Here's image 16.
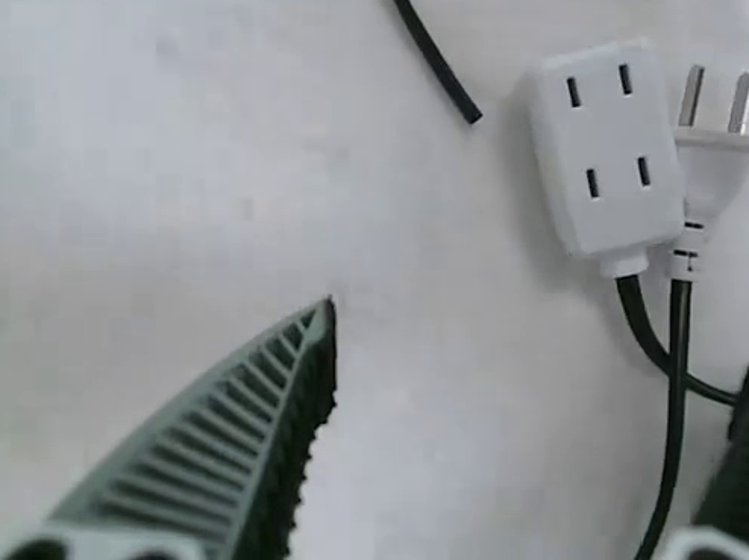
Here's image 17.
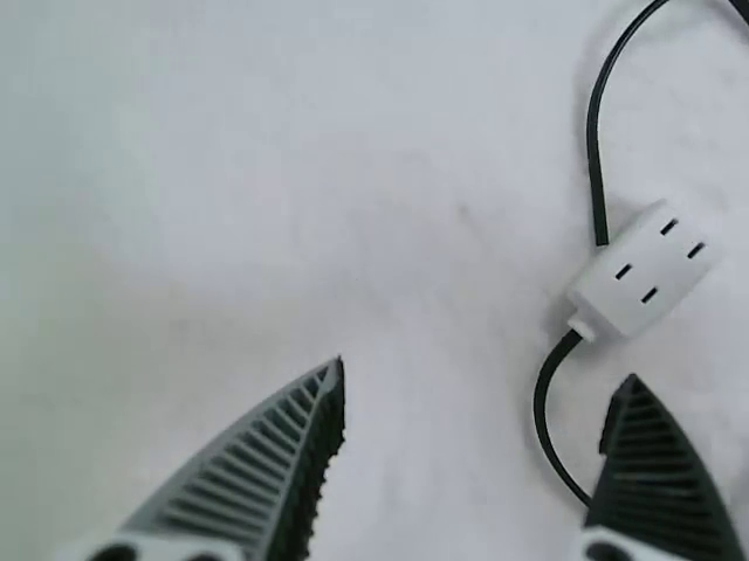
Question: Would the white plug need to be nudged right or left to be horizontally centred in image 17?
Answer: left

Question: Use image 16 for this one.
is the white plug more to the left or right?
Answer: right

